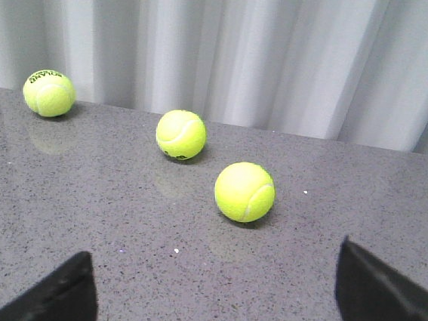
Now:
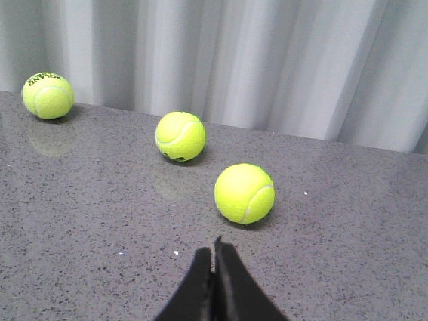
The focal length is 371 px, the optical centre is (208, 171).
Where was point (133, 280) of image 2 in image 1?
[134, 278]
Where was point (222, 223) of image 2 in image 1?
[222, 222]
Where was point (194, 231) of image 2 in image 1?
[194, 229]
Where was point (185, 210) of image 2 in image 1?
[185, 208]
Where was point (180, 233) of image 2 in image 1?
[180, 231]
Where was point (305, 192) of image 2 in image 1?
[305, 191]
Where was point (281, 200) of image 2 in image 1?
[281, 199]
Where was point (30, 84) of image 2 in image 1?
[31, 81]
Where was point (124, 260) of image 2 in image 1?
[124, 257]
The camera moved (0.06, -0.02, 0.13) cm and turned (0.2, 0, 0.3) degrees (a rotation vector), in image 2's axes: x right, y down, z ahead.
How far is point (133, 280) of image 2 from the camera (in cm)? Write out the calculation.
Match in image 1: (134, 278)
Lens distortion: small
Without the rotation = (134, 278) rotated by (-0.2, 0, -0.3) degrees = (134, 280)
Parallax in x = 134 - 133 = 1 px, too small to triangulate
Depth by eye ≈ 33.4 cm
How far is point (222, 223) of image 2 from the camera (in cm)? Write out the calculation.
Match in image 1: (222, 222)
Lens distortion: small
Without the rotation = (222, 222) rotated by (-0.2, 0, -0.3) degrees = (222, 223)
Parallax in x = 222 - 222 = 0 px, too small to triangulate
Depth by eye ≈ 41.5 cm
